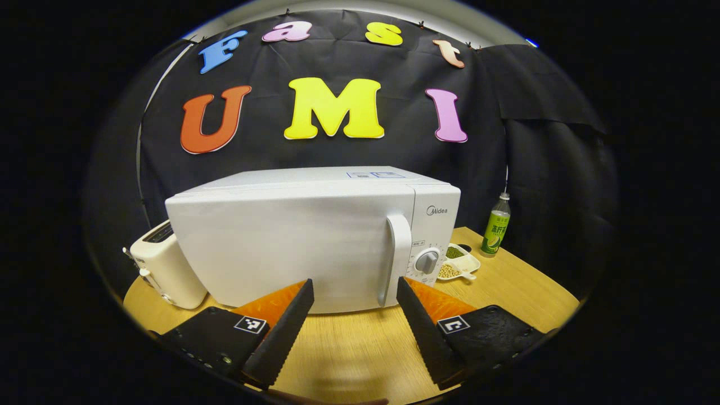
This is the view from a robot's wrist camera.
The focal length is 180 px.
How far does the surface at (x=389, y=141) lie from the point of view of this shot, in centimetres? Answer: Looks like 57.2 centimetres.
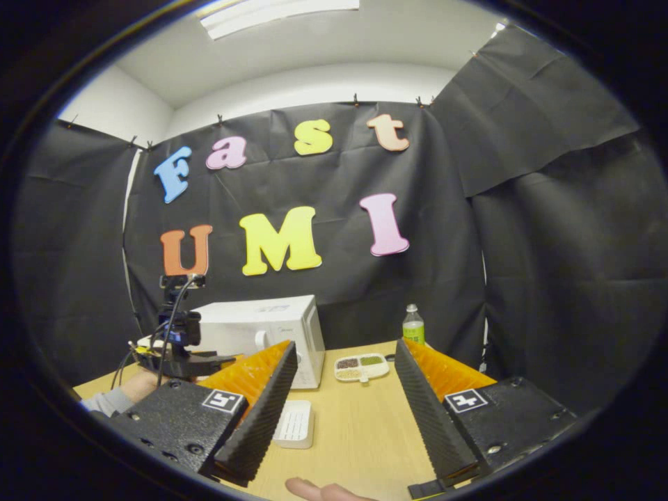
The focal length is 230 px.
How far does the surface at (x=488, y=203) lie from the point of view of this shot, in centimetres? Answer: Looks like 70.8 centimetres.
